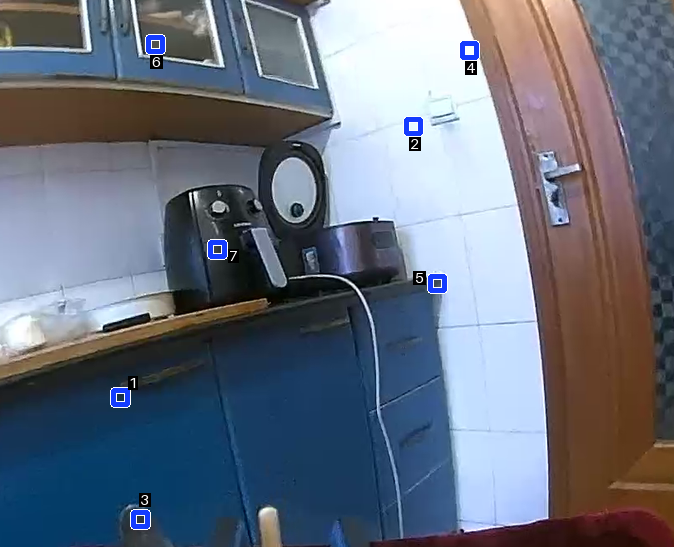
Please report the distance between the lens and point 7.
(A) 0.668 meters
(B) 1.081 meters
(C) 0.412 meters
B
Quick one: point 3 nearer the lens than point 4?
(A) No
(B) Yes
B
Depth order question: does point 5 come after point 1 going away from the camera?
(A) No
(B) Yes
B
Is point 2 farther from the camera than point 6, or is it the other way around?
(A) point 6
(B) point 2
B
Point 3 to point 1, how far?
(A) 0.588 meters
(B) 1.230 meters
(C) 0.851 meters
A
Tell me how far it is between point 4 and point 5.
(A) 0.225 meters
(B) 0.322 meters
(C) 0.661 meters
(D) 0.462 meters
C
